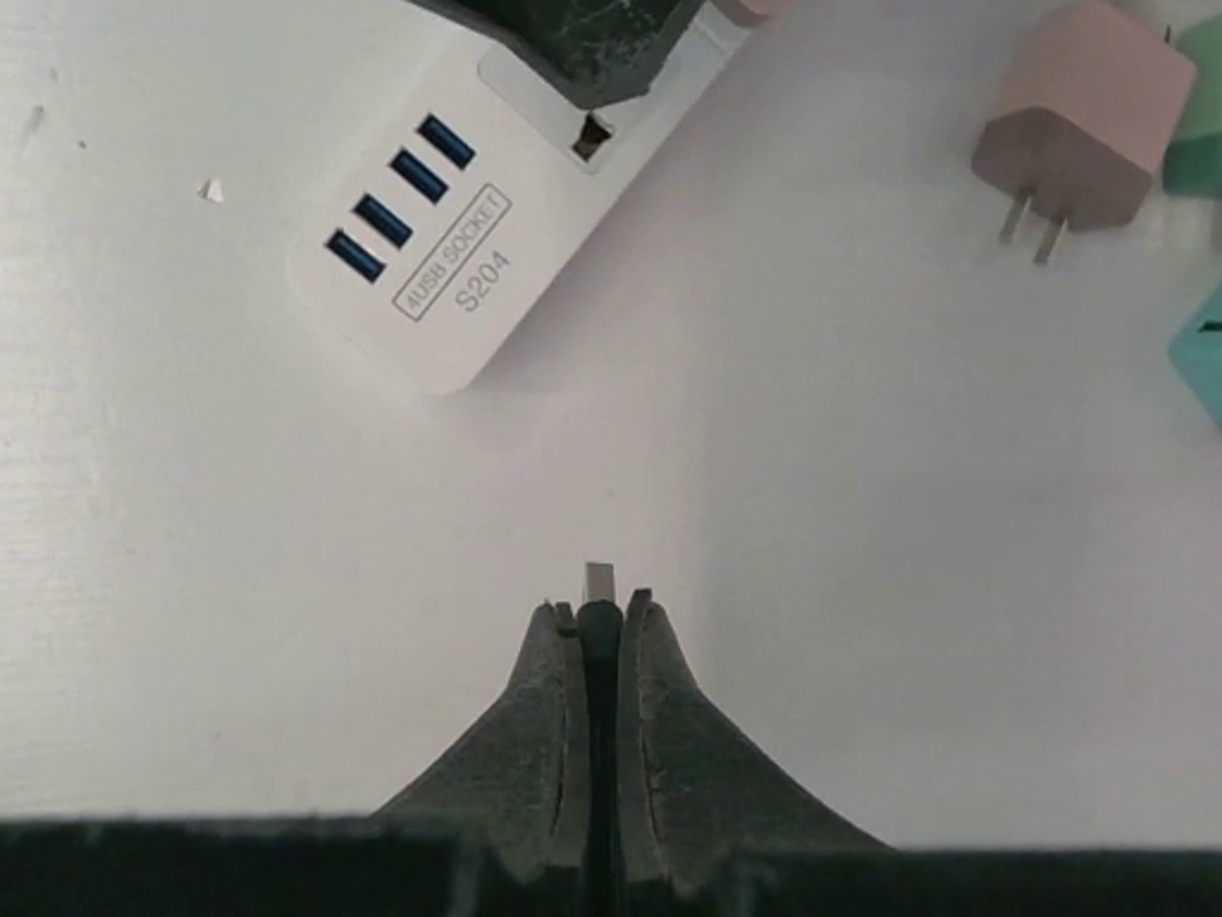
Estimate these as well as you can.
(1) In the wrist camera's frame, what's the left/right, up/down and forward/back translation from the plug at (1075, 134) to the white power strip at (492, 175)? I need it in centimetres.
Solution: left: 14cm / down: 2cm / back: 3cm
(2) Is the plug at (1075, 134) narrow enough to fit between gripper fingers that open to 10cm?
Solution: yes
